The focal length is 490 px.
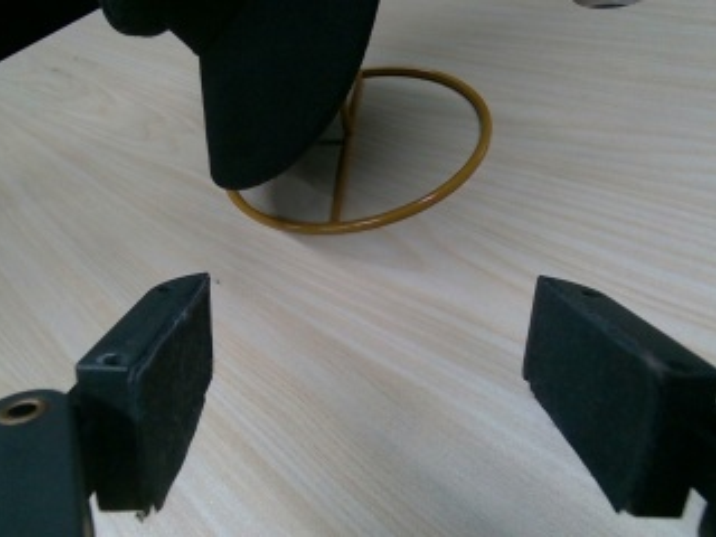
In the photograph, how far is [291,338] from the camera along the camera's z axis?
20.8cm

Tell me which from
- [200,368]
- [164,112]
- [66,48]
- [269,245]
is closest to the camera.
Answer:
[200,368]

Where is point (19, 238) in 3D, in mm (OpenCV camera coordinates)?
(-217, -19, 294)

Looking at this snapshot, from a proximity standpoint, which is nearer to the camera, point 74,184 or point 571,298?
point 571,298

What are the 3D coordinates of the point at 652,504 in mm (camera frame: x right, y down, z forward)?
(42, 34, 73)

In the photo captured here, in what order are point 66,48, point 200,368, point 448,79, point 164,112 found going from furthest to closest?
point 66,48, point 164,112, point 448,79, point 200,368

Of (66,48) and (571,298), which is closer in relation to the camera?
(571,298)

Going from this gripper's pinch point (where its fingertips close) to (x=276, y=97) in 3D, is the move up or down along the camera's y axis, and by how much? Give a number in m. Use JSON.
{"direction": "up", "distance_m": 0.068}

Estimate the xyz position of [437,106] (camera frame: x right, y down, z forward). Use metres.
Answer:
(0.048, -0.099, 0.301)

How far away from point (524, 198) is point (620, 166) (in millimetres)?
47

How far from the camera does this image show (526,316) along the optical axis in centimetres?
19.6

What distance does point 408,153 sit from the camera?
276 mm

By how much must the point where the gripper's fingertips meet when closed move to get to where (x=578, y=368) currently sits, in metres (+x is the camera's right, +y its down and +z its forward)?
(0.037, 0.011, -0.026)

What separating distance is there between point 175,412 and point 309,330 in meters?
0.133

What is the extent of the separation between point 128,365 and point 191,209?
0.761 feet

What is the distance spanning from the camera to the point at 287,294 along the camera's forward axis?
224mm

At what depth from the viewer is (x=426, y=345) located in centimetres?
19.5

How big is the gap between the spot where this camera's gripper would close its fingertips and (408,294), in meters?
0.102

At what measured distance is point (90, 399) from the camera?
0.206 ft

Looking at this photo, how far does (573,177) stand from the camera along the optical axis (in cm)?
24.0

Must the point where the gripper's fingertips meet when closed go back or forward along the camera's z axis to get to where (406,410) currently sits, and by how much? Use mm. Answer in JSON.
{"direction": "forward", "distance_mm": 66}

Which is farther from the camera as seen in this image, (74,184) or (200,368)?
(74,184)

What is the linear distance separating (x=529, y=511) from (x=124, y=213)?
0.862 feet

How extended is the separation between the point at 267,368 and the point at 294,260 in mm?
59

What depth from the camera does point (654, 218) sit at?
0.216m

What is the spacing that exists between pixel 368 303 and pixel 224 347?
0.217ft

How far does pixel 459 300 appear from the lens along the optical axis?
0.675ft
